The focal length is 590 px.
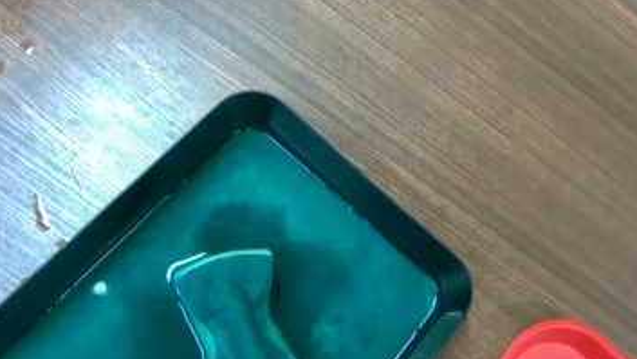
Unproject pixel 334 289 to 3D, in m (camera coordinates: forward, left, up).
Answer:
(0.360, -0.011, -0.068)

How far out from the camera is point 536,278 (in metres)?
0.383

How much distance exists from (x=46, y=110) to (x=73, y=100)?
1.6 centimetres

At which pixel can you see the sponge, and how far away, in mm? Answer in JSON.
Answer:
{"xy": [239, 334], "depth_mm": 318}

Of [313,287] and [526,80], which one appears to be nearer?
[313,287]

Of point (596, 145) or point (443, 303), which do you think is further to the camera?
point (596, 145)

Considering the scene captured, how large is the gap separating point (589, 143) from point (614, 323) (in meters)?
0.134

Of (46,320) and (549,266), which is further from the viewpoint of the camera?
(549,266)

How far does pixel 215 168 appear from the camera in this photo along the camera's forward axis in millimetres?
375

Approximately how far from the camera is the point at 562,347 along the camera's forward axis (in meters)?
0.366

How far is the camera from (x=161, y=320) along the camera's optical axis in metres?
0.343

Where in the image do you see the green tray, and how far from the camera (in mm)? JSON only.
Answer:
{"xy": [352, 300], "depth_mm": 359}

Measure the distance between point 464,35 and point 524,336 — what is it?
22.4cm

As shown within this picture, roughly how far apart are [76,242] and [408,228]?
0.599ft

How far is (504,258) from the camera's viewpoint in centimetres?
38.4

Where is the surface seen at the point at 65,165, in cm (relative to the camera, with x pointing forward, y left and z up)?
(36.5, 14.6, 0.8)

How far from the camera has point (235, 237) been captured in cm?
36.3

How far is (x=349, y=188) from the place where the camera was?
37.0 cm

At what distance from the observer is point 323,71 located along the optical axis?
408 mm
